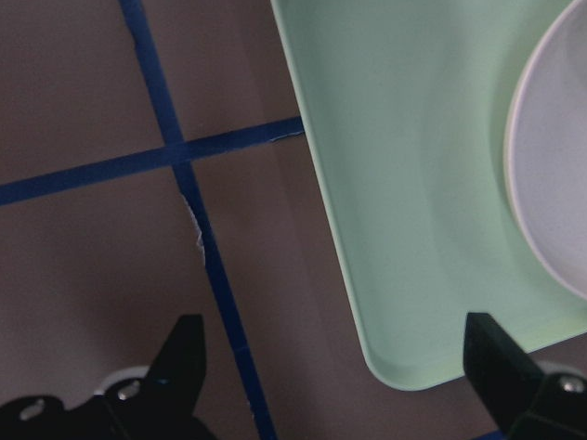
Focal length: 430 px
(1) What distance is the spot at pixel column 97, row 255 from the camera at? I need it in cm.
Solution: 23.1 centimeters
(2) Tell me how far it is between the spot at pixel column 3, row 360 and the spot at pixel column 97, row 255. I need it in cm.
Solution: 7.6 centimeters
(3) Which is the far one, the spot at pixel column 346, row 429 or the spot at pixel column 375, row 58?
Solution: the spot at pixel column 346, row 429
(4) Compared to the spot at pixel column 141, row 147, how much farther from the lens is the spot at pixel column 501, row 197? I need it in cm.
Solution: 3.8 centimeters
